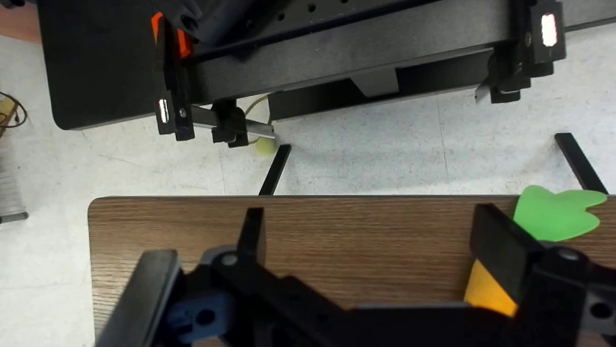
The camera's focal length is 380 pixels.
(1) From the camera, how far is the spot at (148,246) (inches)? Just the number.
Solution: 14
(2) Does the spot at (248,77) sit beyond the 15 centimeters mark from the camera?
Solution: Yes
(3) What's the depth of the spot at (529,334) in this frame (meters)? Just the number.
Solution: 0.08
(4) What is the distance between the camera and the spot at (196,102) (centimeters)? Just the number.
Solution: 36
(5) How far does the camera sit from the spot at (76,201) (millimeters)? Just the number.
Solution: 1328
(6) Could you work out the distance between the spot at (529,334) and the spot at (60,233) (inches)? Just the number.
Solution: 63
